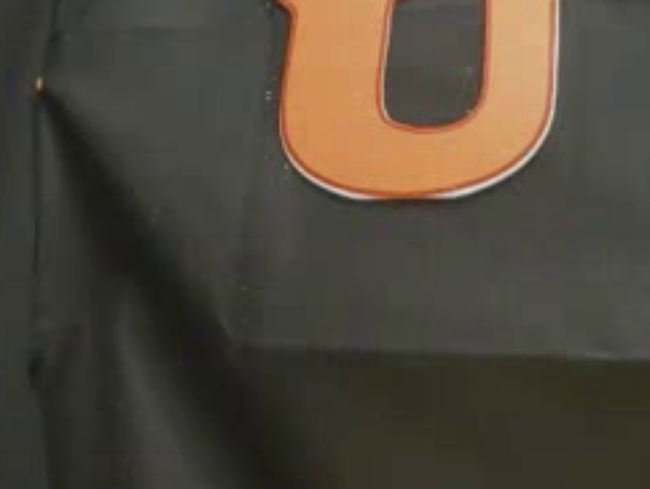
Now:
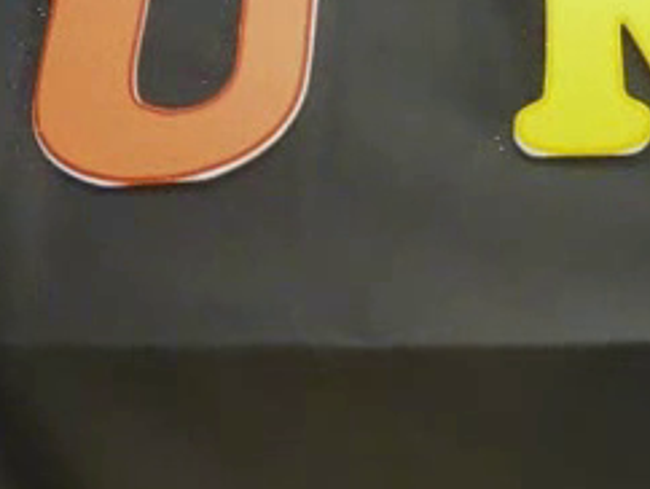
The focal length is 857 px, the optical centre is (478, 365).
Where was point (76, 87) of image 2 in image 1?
[323, 102]
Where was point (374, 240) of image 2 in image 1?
[622, 260]
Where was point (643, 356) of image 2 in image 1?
out of view
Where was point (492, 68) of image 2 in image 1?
out of view
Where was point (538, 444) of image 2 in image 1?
out of view
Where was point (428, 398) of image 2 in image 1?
out of view
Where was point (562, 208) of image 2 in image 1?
out of view
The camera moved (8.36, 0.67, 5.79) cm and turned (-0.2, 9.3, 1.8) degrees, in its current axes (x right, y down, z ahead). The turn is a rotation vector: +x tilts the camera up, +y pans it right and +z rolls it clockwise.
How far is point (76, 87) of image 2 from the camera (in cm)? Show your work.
Match in image 1: (323, 102)
Lens distortion: too large to triangulate
Depth by eye: about 68.7 cm
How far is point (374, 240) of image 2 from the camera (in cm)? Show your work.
Match in image 1: (622, 260)
Lens distortion: too large to triangulate
Depth by eye: about 66.7 cm
